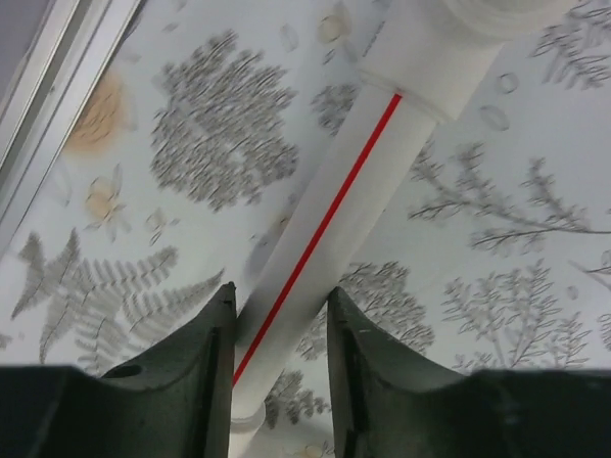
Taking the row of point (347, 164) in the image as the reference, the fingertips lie below it.
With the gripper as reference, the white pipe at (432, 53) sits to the right.
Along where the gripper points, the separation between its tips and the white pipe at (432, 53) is 2.7 cm.
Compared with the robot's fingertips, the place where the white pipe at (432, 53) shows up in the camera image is higher.
